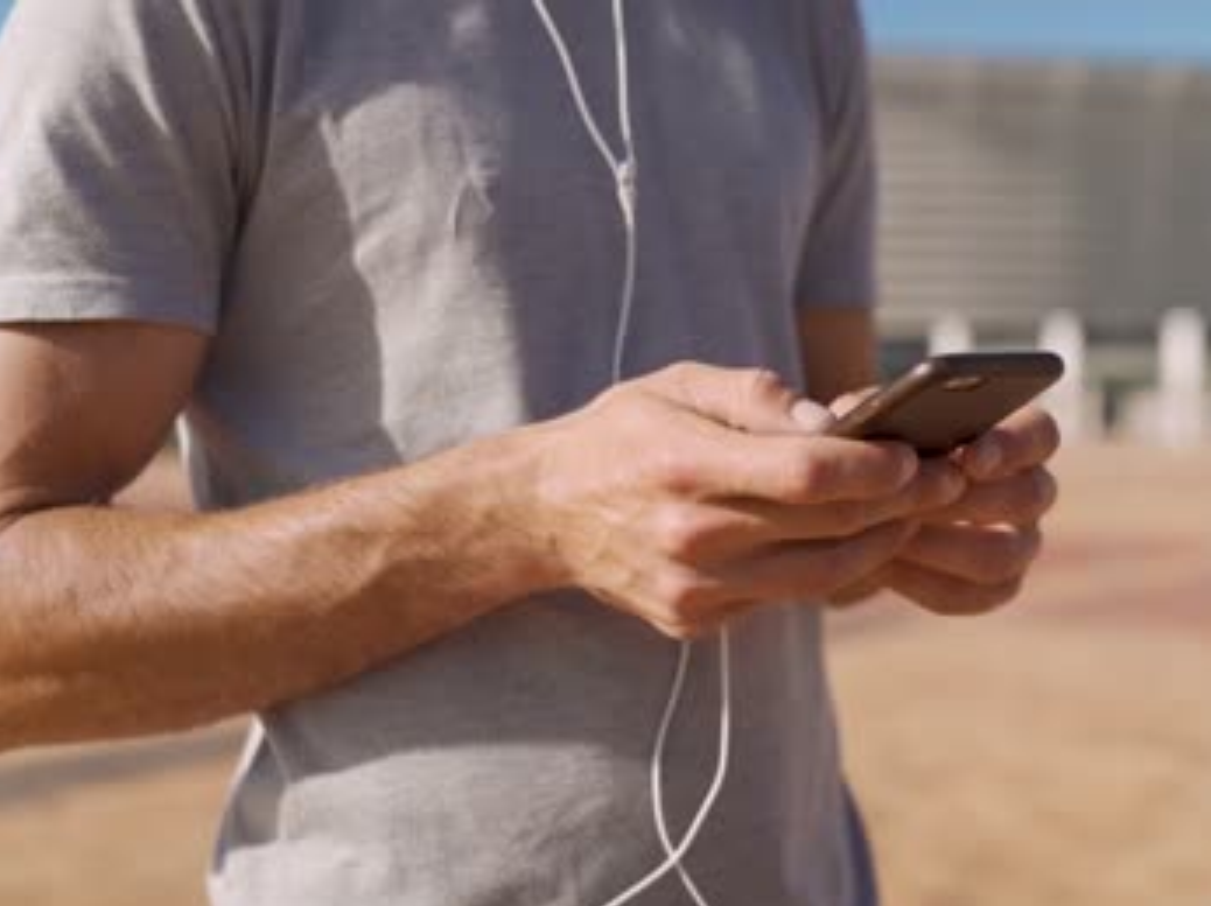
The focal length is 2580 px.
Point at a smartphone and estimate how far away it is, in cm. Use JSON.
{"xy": [953, 400], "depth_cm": 102.2}
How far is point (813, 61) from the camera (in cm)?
139.7
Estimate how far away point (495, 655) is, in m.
1.156
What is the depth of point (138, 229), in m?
1.104
